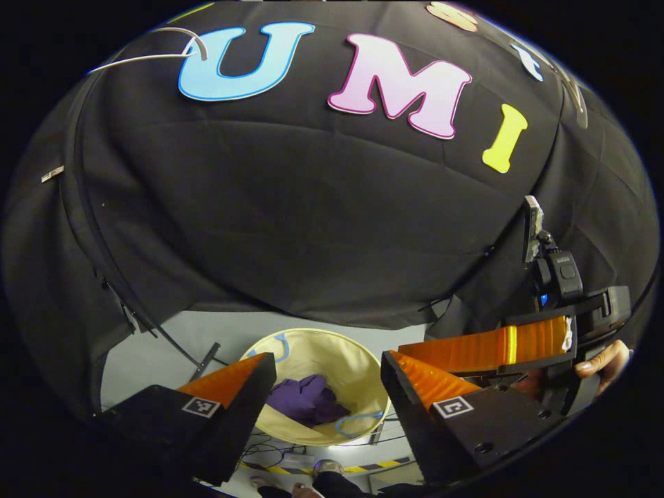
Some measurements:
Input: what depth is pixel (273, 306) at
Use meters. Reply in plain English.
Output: It's roughly 0.990 m from the lens.
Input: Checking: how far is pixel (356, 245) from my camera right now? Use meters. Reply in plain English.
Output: Roughly 0.703 m from the viewpoint.
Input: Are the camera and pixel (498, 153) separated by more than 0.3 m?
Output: yes
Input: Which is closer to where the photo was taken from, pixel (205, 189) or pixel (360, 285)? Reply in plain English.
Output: Looks like pixel (205, 189).
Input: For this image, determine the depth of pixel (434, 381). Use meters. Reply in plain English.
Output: Its depth is about 0.099 m.
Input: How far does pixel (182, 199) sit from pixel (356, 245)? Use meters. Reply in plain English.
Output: Approximately 0.569 m.
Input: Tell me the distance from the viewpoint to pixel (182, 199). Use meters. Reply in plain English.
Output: I'd say 0.531 m.
